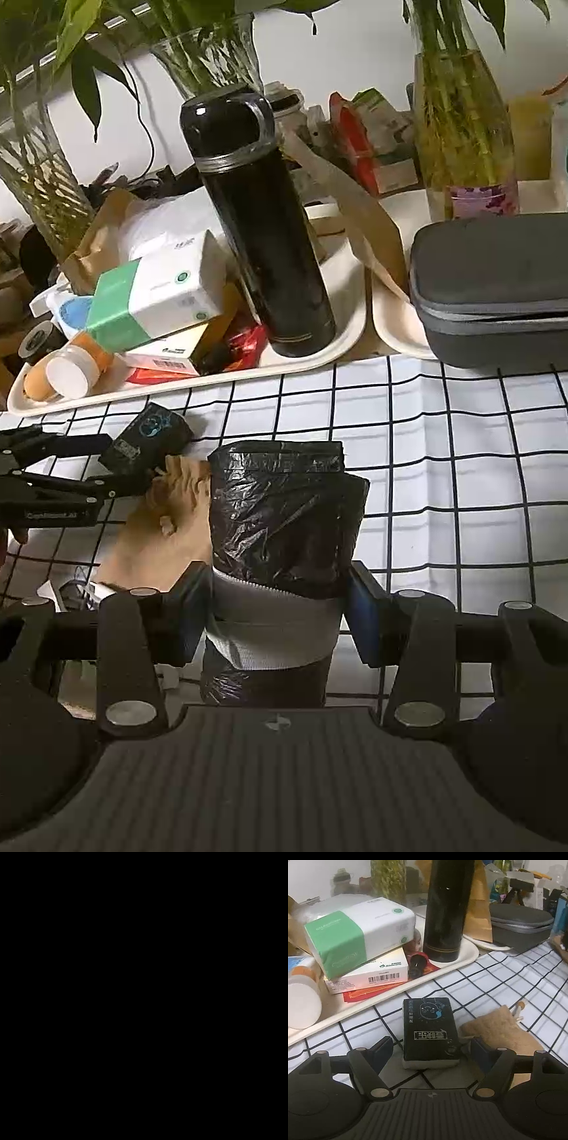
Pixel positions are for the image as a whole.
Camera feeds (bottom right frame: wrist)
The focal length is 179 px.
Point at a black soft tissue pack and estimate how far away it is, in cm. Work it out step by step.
Position in the image: (430, 1028)
Endpoints: (403, 1034), (457, 1032)
Apparent size = √((457 - 403)² + (1034 - 1032)²) = 54 px
Actual size ≈ 4.9 cm
Depth = focal length × actual size / apparent size = 179 × 4.9 / 54 = 16.2 cm
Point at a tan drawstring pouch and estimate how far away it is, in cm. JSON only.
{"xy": [501, 1031], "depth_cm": 17.7}
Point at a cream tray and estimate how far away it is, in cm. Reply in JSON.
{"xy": [458, 964], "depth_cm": 26.8}
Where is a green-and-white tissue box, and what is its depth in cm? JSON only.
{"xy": [357, 935], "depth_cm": 17.4}
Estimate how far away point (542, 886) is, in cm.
41.2
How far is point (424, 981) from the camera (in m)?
0.237
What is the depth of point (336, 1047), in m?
0.161
